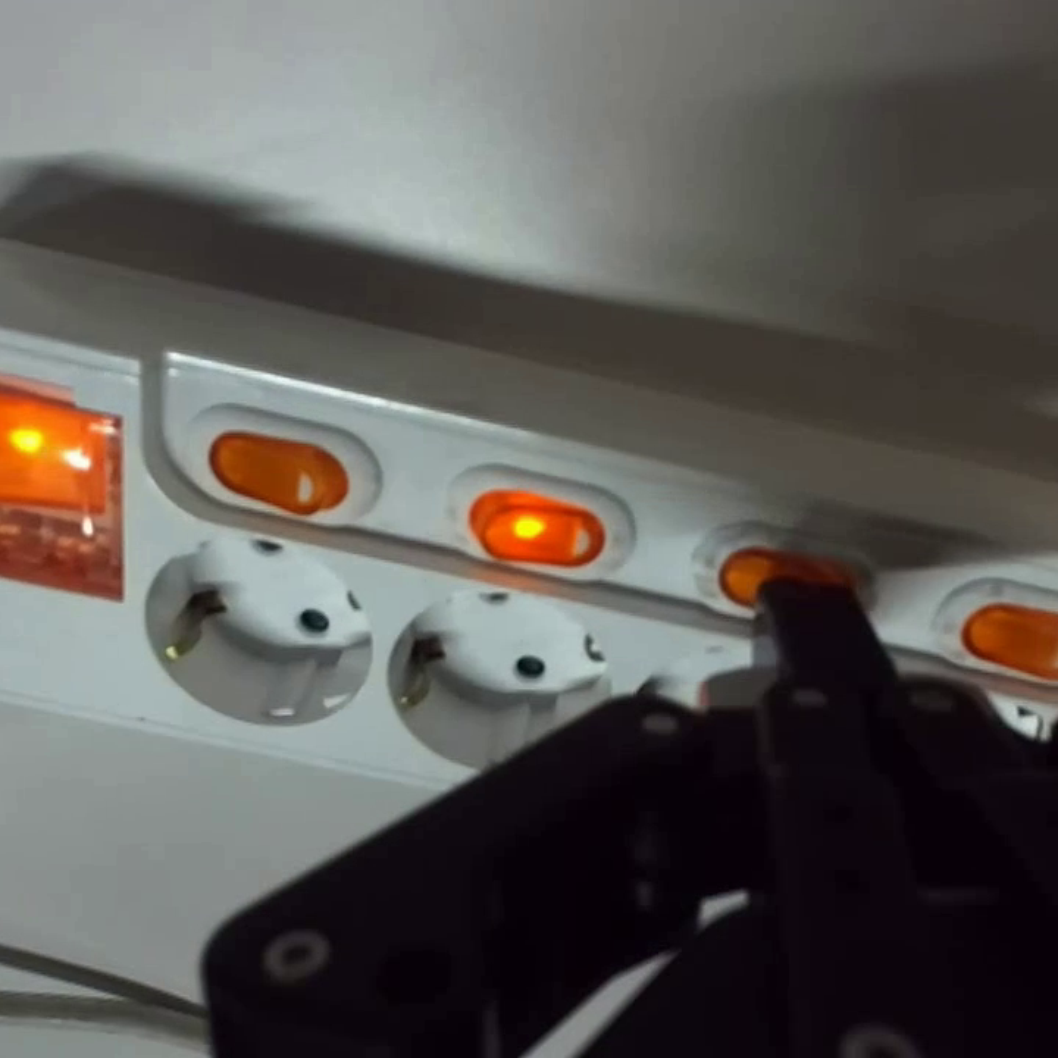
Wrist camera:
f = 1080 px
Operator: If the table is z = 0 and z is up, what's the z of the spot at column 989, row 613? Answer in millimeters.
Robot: 37
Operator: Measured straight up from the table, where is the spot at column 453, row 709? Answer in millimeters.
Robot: 29
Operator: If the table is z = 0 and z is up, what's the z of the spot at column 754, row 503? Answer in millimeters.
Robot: 36
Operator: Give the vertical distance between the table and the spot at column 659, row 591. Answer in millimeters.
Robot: 35
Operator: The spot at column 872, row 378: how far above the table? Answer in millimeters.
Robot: 0
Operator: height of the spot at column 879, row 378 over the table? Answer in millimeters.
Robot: 0
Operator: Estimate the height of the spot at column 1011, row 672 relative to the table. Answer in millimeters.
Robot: 37
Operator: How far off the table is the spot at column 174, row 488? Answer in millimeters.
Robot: 38
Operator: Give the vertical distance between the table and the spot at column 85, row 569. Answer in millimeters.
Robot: 39
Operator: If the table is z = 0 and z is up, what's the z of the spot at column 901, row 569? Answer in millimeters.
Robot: 36
